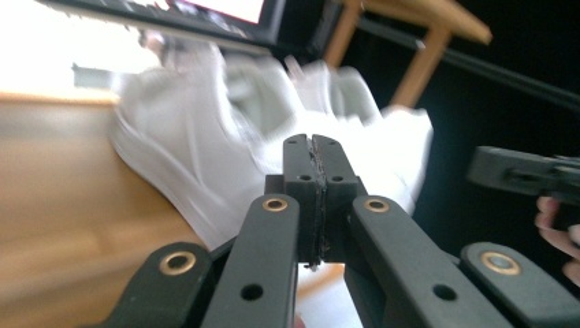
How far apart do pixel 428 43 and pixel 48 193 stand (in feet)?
1.241

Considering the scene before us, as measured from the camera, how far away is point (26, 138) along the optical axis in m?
0.227

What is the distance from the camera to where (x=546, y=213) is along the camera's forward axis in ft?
0.726

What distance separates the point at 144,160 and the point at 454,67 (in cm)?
125.1

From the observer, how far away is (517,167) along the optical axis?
19.7 cm

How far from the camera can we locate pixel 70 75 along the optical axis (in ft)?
4.922

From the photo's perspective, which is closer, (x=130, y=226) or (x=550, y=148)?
(x=130, y=226)

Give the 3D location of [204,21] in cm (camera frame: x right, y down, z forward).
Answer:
(-40.8, -68.2, 140.7)

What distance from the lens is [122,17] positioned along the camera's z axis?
38.06 inches

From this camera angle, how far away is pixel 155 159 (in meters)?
0.212

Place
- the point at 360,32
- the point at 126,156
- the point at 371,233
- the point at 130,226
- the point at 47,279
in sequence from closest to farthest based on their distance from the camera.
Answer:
the point at 371,233 < the point at 47,279 < the point at 130,226 < the point at 126,156 < the point at 360,32

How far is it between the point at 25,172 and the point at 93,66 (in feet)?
5.500

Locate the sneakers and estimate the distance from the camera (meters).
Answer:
(205, 157), 0.180 meters

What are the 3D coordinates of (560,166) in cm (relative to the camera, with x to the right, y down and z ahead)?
(18.1, 0.1, 19.8)

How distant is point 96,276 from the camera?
0.154 m

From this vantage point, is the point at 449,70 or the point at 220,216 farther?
the point at 449,70

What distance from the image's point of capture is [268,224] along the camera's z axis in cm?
6.8

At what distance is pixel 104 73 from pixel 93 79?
0.066 m
